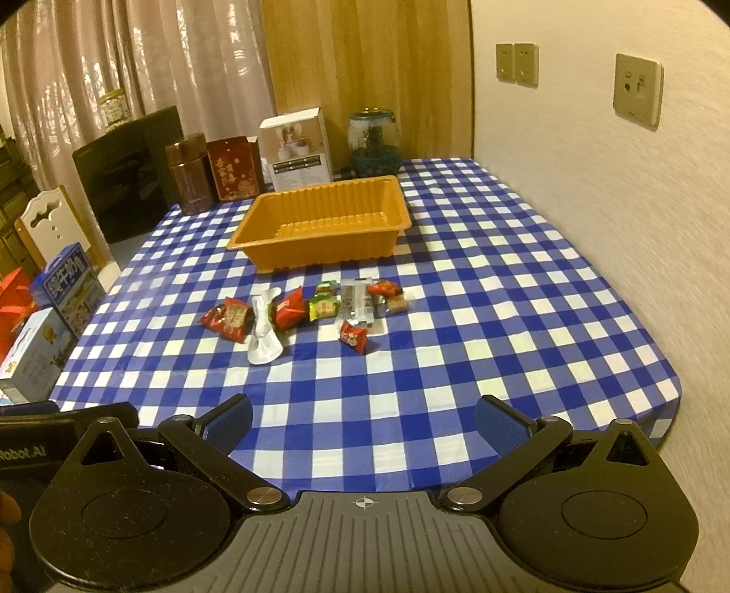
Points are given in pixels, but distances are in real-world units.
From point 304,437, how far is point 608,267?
0.477 meters

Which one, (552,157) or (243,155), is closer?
(552,157)

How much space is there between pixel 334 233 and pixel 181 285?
0.285 meters

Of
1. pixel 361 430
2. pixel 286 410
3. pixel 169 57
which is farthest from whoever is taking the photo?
pixel 169 57

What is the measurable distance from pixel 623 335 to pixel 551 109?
1.312 ft

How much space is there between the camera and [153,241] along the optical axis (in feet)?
2.224

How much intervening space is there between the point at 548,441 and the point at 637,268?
1.440 ft

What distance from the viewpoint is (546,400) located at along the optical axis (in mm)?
300

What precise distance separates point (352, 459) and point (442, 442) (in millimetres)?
81

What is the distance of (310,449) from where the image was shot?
0.966 feet

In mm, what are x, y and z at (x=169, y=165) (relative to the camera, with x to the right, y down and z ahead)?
(-470, -363, 674)

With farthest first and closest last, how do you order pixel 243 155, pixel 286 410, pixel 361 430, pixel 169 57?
pixel 169 57, pixel 243 155, pixel 286 410, pixel 361 430

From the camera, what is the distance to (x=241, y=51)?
3.853 feet

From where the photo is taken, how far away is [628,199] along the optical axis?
33.9 centimetres

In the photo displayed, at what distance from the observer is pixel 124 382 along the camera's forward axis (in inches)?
14.47

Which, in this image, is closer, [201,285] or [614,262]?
[614,262]

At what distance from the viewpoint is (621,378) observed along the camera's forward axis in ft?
0.979

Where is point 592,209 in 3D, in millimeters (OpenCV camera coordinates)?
(356, -166, 428)

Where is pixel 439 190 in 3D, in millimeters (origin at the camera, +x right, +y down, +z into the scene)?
(164, -270, 693)

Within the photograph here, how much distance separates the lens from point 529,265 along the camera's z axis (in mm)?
468

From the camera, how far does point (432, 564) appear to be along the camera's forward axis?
4.1cm

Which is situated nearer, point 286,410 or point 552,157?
point 286,410

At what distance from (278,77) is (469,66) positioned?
487mm
